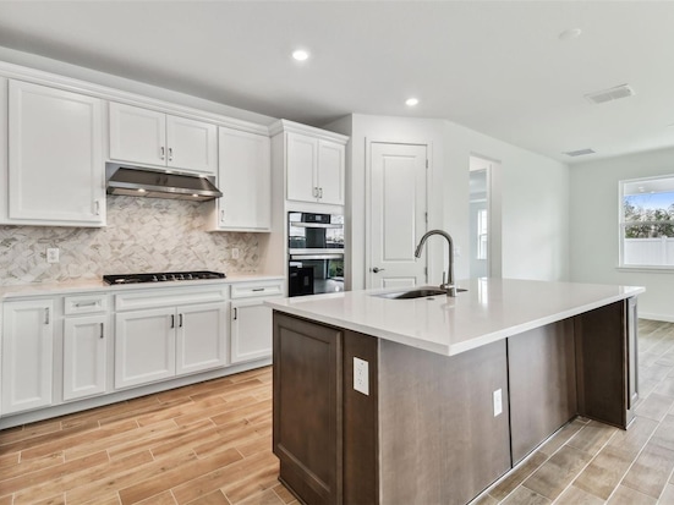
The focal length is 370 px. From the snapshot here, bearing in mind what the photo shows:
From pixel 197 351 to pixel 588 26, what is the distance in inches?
149

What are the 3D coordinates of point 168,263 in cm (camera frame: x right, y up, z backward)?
(-160, -11, -343)

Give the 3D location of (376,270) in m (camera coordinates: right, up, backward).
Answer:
(0.44, -0.21, -4.17)

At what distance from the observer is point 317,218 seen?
3894mm

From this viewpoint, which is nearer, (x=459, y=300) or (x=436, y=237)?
(x=459, y=300)

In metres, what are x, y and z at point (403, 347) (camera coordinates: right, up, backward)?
(0.25, -0.37, -1.43)

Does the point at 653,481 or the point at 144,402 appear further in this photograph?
the point at 144,402

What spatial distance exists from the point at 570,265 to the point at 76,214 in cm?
760

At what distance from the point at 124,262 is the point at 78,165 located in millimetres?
885

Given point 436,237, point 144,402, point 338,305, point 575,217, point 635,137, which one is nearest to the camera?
point 338,305

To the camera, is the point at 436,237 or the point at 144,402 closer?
the point at 144,402

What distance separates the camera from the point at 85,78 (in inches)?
118

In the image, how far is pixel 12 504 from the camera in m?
1.64

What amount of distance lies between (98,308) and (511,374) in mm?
2717

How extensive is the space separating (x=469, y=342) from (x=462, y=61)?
2.68 meters

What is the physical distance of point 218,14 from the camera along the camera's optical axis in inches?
91.4

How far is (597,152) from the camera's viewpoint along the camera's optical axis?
5994 mm

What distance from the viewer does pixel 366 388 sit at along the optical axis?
1383 millimetres

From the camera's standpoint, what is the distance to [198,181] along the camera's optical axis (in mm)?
3227

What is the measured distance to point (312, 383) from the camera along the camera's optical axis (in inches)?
64.1

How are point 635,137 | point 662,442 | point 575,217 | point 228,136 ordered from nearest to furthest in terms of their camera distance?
point 662,442, point 228,136, point 635,137, point 575,217

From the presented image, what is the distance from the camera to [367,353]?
138 centimetres

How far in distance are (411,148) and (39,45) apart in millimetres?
3502
